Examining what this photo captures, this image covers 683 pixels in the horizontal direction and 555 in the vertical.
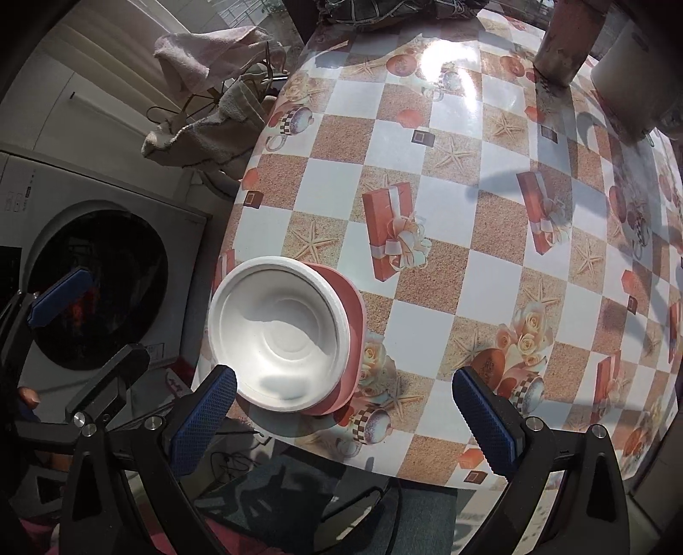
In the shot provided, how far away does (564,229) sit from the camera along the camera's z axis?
209 mm

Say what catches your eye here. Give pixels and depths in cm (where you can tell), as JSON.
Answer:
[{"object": "bowl", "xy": [280, 331], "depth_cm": 24.9}, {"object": "red plate", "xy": [352, 316]}, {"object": "washing machine", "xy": [98, 282]}]

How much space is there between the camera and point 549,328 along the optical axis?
0.700 feet

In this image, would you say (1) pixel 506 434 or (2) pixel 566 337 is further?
(2) pixel 566 337

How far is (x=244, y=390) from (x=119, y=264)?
0.652 metres

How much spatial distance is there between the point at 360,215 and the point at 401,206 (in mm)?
41

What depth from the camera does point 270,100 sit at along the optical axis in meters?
0.418

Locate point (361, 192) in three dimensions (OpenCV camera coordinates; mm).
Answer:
(18, -102, 257)

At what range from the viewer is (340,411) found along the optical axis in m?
0.257

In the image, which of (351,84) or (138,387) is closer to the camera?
(351,84)

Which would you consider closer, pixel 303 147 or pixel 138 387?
pixel 303 147

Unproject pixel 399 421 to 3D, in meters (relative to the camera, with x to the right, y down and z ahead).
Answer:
(0.058, 0.134, 0.244)

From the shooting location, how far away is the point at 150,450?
4.9cm

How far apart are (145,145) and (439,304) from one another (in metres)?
0.591

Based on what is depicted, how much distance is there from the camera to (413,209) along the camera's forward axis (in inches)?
9.69

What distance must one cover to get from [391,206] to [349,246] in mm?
58

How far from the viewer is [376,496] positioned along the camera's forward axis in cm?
78.4

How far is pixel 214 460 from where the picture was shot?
90.6 cm
